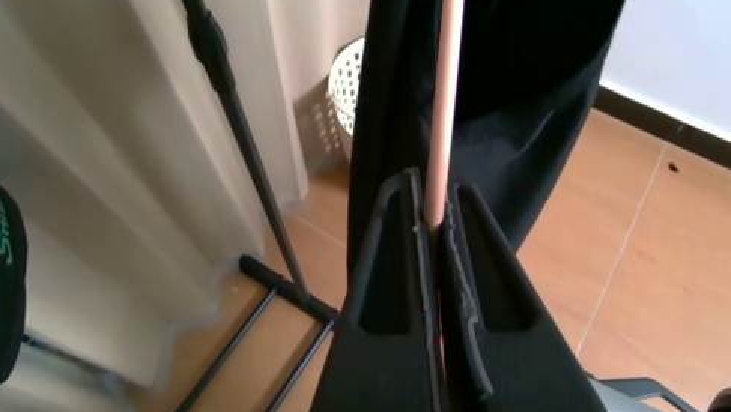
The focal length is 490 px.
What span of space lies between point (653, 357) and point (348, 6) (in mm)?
1047

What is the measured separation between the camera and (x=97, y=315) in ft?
2.841

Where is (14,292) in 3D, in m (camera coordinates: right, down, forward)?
(-0.370, 0.092, 0.527)

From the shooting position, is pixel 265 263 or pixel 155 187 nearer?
pixel 155 187

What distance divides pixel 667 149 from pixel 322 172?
102.4 centimetres

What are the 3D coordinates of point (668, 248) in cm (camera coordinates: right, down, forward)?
(79.4, 11.3, 123.3)

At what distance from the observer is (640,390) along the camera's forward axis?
854mm

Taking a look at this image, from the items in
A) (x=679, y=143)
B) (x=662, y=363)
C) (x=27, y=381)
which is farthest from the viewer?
(x=679, y=143)

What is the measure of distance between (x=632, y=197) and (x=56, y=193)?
1.331 m

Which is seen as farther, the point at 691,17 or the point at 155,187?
the point at 691,17

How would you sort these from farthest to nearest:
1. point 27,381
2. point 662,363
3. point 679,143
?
1. point 679,143
2. point 662,363
3. point 27,381

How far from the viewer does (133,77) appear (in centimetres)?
66.7

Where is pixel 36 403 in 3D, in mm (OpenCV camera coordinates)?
(-532, 321, 808)

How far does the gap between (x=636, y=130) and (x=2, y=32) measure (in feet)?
5.004

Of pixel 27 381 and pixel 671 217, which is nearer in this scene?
pixel 27 381

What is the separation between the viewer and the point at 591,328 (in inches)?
44.62

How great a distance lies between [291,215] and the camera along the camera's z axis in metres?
1.334

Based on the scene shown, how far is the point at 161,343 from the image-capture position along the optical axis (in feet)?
3.617

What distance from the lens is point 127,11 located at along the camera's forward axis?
0.607 metres

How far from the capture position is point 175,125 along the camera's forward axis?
0.778 metres

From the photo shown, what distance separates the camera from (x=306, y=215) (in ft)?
4.376

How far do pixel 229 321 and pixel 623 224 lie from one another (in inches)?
41.33

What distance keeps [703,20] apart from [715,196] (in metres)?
0.491
